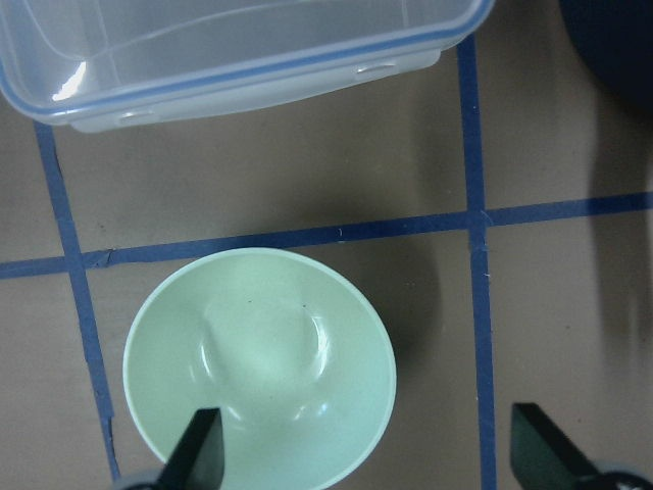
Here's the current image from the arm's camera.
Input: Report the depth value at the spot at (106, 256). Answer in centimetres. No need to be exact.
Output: around 28 cm
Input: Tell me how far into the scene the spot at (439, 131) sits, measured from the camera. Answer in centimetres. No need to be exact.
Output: around 26 cm
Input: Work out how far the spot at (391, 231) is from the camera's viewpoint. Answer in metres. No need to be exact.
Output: around 0.27 m
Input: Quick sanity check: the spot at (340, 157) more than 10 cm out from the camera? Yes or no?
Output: yes
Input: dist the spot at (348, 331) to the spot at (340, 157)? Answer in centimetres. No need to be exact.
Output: around 10 cm
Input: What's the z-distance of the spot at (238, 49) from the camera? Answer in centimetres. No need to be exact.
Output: around 25 cm
